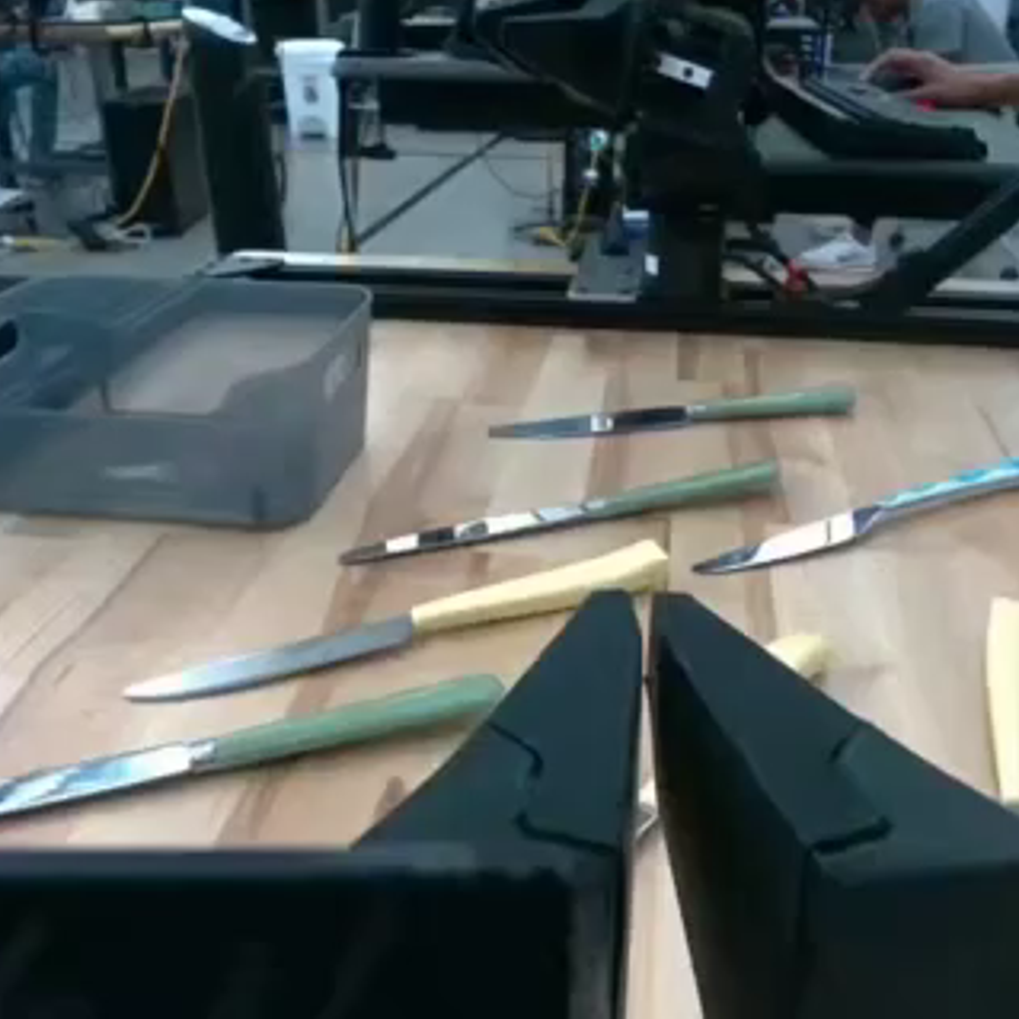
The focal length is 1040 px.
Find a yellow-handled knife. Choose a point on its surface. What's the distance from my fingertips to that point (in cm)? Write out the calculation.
Where the fingertips would meet: pixel (645, 635), depth ≈ 11.0 cm
Yellow-handled knife: pixel (381, 637), depth ≈ 39.9 cm
Forward = object depth − fingertip depth = 39.9 − 11.0 = 28.9 cm
Right of the fingertips ≈ -7.4 cm
Down from the fingertips ≈ 5.1 cm
Total distance = √(forward² + right² + down²) = √(28.9² + (-7.4)² + 5.1²) = 30.3 cm
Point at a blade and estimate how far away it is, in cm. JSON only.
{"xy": [317, 653], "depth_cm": 39.1}
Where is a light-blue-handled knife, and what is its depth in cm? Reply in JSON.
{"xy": [841, 528], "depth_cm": 47.5}
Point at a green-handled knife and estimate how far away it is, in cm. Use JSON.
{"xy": [452, 701], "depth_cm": 35.5}
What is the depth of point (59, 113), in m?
5.101
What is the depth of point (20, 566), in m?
0.447
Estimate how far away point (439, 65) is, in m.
1.093
